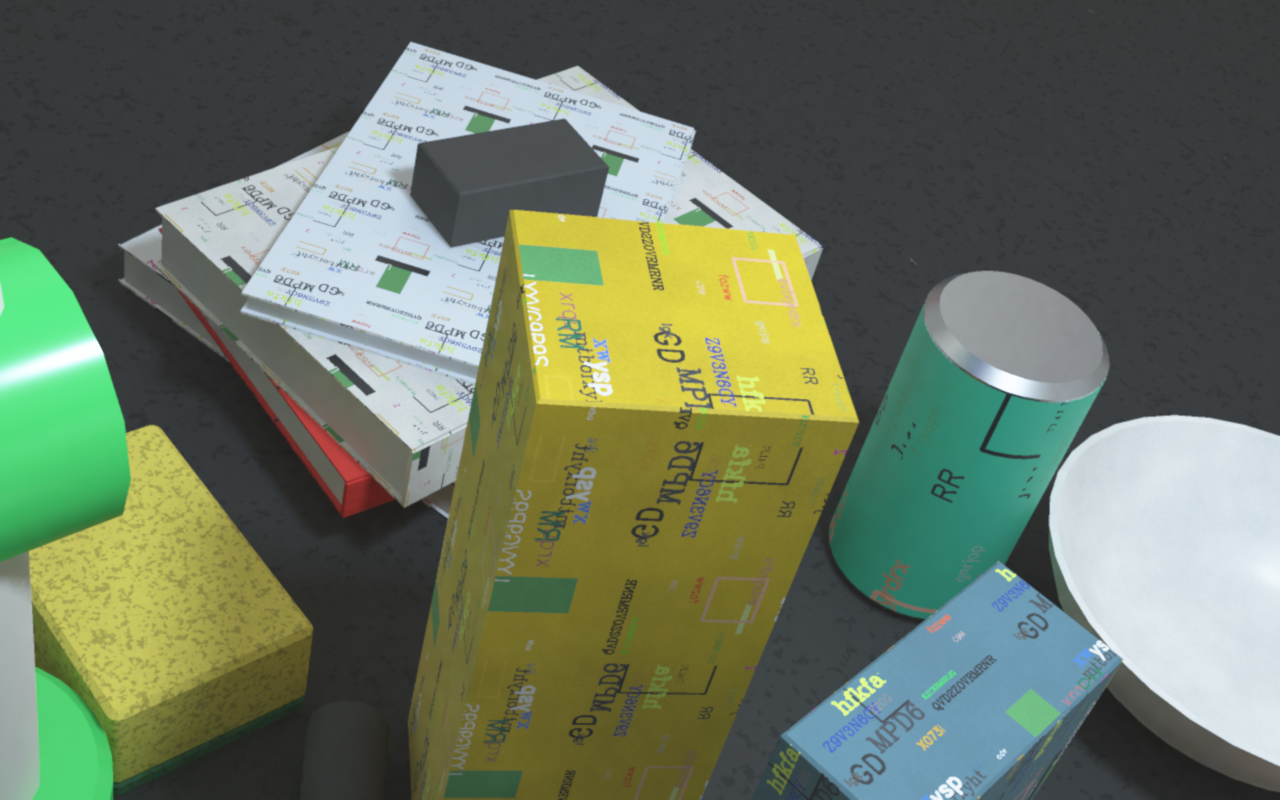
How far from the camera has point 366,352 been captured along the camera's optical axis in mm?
564

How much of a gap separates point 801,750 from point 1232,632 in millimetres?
368

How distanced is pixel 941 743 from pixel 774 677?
9.47 inches

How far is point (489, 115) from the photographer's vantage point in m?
0.671

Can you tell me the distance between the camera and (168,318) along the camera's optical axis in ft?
2.127

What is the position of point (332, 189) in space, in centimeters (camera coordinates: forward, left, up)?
(61.2, 11.5, 7.9)

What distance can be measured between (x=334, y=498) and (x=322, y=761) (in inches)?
4.36

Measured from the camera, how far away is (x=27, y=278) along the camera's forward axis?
355mm

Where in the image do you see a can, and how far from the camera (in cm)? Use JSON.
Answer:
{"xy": [965, 438], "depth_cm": 55.2}

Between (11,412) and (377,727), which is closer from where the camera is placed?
(11,412)

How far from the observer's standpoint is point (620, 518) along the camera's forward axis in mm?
377

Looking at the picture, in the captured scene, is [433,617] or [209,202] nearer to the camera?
[433,617]

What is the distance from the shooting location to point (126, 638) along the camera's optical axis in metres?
0.484

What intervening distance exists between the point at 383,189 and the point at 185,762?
0.747ft

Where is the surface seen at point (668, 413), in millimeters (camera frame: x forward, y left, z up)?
(355, -6, -3)

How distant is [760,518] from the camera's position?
1.258 feet

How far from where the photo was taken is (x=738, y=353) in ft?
1.224

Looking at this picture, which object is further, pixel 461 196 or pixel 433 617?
pixel 461 196
